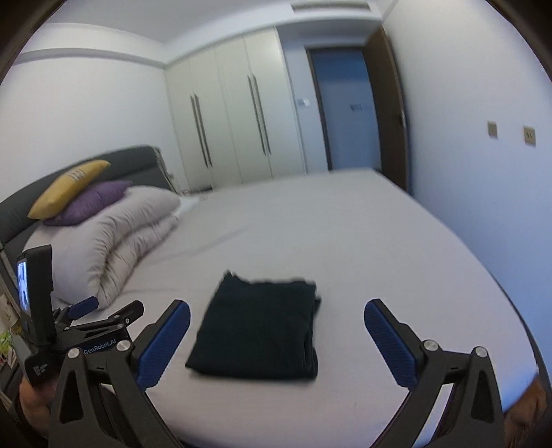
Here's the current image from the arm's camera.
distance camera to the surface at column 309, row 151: 3.080 m
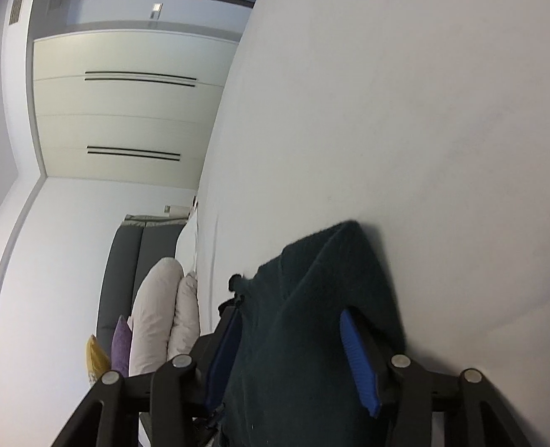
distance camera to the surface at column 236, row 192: 0.474 m
